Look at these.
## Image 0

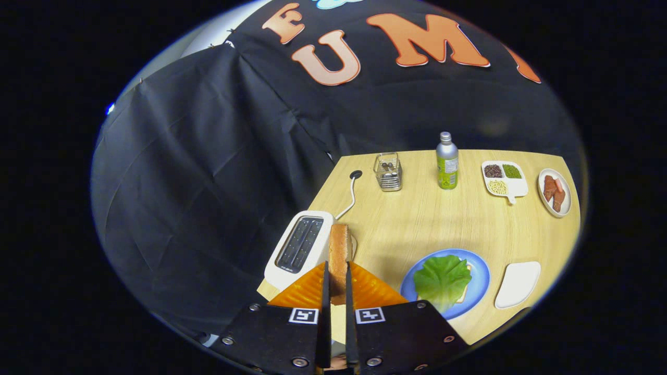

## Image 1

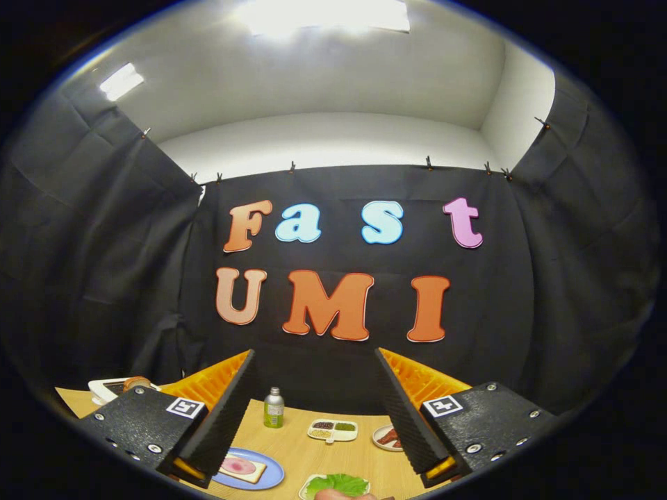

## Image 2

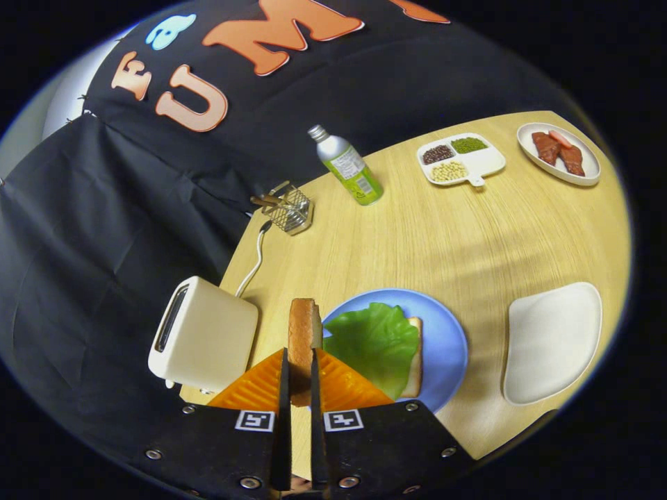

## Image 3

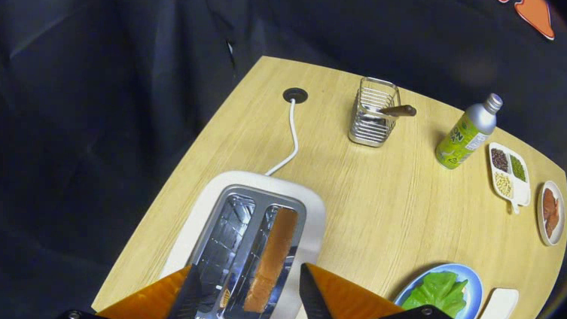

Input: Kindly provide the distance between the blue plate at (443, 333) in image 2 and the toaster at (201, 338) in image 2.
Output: 0.336 metres
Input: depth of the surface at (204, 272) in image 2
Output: Its depth is about 0.965 metres.
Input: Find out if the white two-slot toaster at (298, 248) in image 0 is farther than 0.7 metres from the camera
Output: nope
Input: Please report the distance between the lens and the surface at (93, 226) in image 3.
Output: I'd say 0.569 metres.
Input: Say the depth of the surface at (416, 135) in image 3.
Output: That's 0.484 metres.
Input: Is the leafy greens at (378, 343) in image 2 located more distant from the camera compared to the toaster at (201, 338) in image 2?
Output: nope
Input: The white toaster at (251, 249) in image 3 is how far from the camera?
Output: Around 0.200 metres.
